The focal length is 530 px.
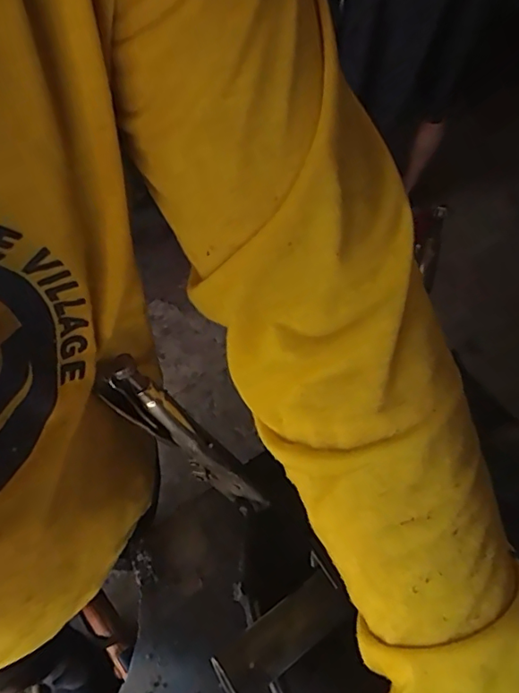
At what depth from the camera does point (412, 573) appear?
0.216 metres

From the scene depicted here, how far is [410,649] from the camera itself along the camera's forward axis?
21.9cm

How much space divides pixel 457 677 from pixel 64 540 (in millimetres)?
208

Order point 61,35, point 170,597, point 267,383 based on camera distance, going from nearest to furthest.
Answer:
1. point 61,35
2. point 267,383
3. point 170,597

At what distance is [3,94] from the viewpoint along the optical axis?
0.496ft

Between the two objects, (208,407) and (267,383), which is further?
(208,407)

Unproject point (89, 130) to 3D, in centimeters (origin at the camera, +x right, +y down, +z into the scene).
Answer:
(-5.8, -7.4, 18.0)

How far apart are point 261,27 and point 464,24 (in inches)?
46.73

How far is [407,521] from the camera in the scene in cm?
21.4

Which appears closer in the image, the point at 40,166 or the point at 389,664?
the point at 40,166

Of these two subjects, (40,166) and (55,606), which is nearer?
(40,166)

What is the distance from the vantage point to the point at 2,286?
205 mm

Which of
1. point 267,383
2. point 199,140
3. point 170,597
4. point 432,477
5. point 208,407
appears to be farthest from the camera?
point 208,407

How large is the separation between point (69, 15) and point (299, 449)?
0.594 feet

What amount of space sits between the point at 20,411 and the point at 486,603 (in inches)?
8.71

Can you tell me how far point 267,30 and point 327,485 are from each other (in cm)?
17.6

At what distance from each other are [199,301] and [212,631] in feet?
0.808

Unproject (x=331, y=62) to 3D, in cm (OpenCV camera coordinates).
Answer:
(2.7, -10.5, 19.5)

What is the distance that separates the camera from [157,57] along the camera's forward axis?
172 mm

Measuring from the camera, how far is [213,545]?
0.394m

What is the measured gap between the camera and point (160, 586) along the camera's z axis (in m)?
0.373

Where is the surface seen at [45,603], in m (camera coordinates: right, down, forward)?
(-0.129, 0.154, 0.317)

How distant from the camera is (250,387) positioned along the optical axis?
0.247 m
